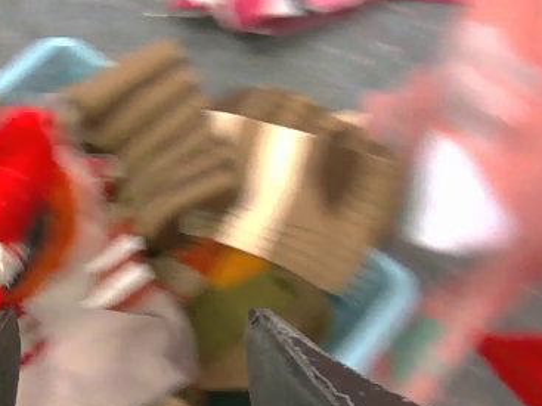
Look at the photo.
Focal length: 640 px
> Depth to the point at (x=208, y=86), please. Roughly is fine.
0.52 m.
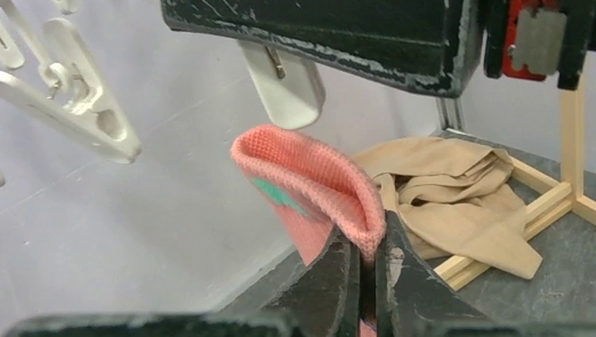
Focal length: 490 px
> Depth to the point at (x=353, y=194), please. Roughly is fine.
0.14 m.
